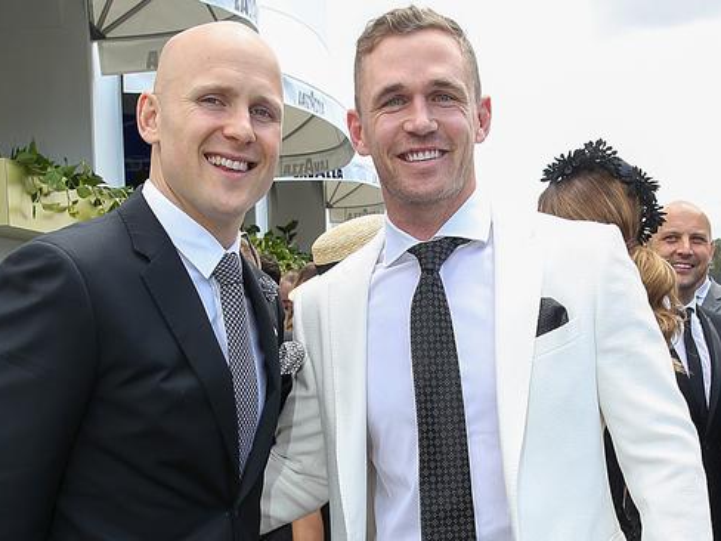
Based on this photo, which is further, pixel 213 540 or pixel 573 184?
pixel 573 184

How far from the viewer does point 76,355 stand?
1339 millimetres

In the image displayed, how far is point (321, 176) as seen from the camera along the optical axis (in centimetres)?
1590

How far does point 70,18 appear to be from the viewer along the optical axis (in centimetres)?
683

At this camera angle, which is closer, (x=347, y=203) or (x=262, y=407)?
(x=262, y=407)

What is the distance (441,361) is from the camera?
71.6 inches

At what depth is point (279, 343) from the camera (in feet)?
6.72

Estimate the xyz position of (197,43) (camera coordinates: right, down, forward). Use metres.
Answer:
(-0.34, -0.48, 1.64)

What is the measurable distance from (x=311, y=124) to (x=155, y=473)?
10284mm

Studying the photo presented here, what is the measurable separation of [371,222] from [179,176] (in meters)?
1.84

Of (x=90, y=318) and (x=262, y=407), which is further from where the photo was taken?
(x=262, y=407)

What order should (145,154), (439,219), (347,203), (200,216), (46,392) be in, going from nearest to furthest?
1. (46,392)
2. (200,216)
3. (439,219)
4. (145,154)
5. (347,203)

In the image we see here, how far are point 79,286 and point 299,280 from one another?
3316 millimetres

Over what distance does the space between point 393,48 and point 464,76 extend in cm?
19

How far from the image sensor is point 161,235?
1559mm

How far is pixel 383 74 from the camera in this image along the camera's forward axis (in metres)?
1.96

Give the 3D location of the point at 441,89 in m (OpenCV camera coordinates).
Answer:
(0.20, -0.44, 1.94)

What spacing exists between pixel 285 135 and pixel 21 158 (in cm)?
643

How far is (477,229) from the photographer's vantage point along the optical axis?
1.97 m

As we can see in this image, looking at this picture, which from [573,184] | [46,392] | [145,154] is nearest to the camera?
[46,392]

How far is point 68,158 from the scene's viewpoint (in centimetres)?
691

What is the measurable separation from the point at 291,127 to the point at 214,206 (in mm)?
9579

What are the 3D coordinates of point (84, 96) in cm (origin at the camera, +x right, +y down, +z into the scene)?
(-249, -157, 698)
